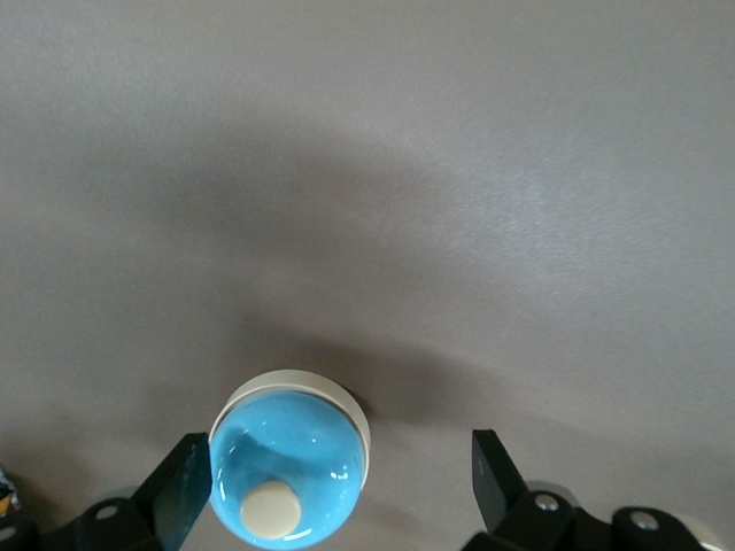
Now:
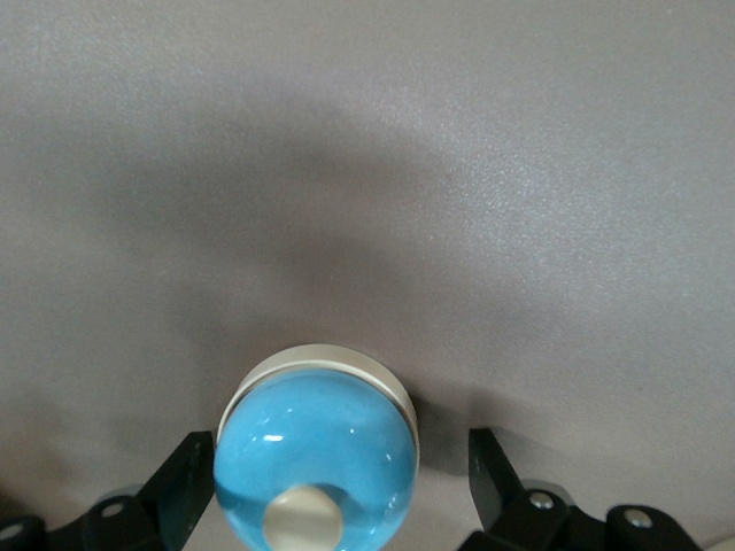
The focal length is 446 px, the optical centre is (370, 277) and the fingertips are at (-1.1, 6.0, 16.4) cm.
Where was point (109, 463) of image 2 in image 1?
[128, 458]
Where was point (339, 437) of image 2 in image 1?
[300, 444]
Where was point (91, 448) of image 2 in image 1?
[111, 447]
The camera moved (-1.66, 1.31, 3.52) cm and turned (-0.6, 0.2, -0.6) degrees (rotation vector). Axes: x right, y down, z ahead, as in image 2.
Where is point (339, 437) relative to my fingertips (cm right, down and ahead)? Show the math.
Same point in image 1: (300, 444)
Lens distortion: small
With the camera's turn undone = (300, 444) rotated by (0.6, -0.2, 0.6) degrees = (297, 438)
Disparity in x = 297 − 339 = -42 px
Pixels from centre = 297 − 370 = -73 px
Depth = (focal length × move right − pixels from centre × move ahead) / disparity = (446 × (-1.66) − (-73) × 3.52) / (-42) = (-740.36 − (-256.96)) / (-42) = -483.4 / (-42) = 11.5 cm
Right of the camera = (x − centre x) × depth / focal length = (339 − 370) × 11.5 / 446 = -0.8 cm
Down from the camera = (y − centre y) × depth / focal length = (437 − 277) × 11.5 / 446 = 4.1 cm
From the fingertips = (right, down, depth) − fingertips = (-0.8, 4.1, 11.5) − (-1.1, 6.0, 16.4) = (0.3, -1.9, -4.9) cm
Would the fingertips close on that exact spot? no
